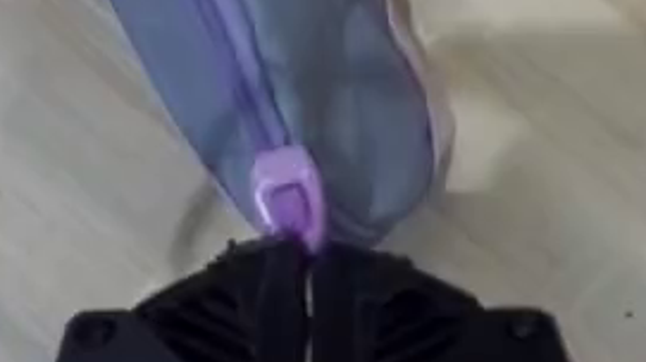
Estimate how far from the lens the spot at pixel 475,91 is. Answer in centimeters.
Estimated at 30.8 cm.
Estimate how far from the lens the spot at pixel 511,284 is. Answer in centimeters.
Estimated at 31.7 cm.
Estimate how far from the lens the spot at pixel 1,351 is. Answer in centimeters.
Estimated at 34.9 cm.
Estimate how far from the lens the spot at pixel 637,260 is. Answer in centimeters.
Estimated at 31.0 cm.
Estimate how far from the lens the spot at pixel 89,51 is. Answer in centimeters.
Estimated at 32.5 cm.
Estimate how far from the lens the spot at pixel 101,258 is. Answer in centimeters.
Estimated at 33.7 cm.
Can you tell how far the spot at pixel 468,229 is from the camera, in centimeters?
Somewhere near 31.6 cm.
